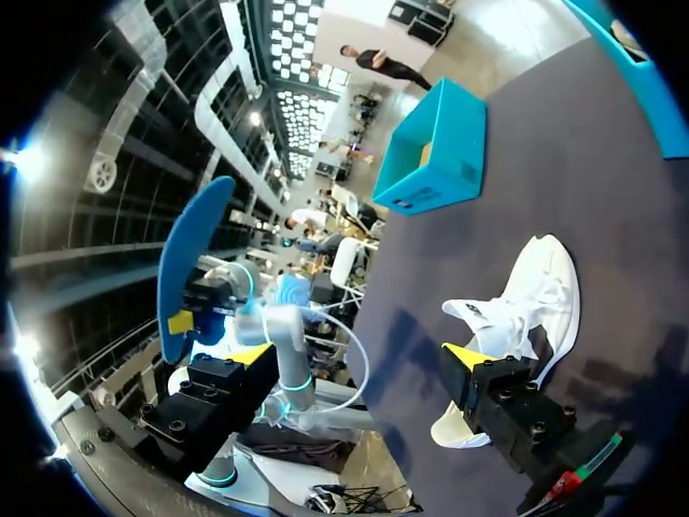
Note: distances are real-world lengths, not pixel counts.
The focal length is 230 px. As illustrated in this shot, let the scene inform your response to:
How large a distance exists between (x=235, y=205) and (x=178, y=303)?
26.503 feet

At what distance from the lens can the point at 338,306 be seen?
2.881 metres

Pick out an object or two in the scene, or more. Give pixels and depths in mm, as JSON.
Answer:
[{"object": "shoe", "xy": [528, 303], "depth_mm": 183}]

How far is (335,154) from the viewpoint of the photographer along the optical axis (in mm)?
6795

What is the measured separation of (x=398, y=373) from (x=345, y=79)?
6929mm

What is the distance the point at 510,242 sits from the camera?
32.0 centimetres

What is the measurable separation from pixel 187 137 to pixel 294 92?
357.6 centimetres

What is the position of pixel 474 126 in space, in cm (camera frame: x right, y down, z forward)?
(27.1, -32.6, 41.2)

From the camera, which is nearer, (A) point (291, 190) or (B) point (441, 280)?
(B) point (441, 280)

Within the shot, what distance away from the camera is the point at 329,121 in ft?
20.148

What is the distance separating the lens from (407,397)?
1.502ft

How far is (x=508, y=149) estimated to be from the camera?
346mm

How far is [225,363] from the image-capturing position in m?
0.074

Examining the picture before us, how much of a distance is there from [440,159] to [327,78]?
684.2cm

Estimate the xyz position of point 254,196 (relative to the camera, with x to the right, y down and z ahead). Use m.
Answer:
(-3.796, -2.473, 7.331)

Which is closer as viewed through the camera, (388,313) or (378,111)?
(388,313)

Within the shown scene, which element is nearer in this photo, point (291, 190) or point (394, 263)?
point (394, 263)

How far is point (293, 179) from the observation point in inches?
299.55
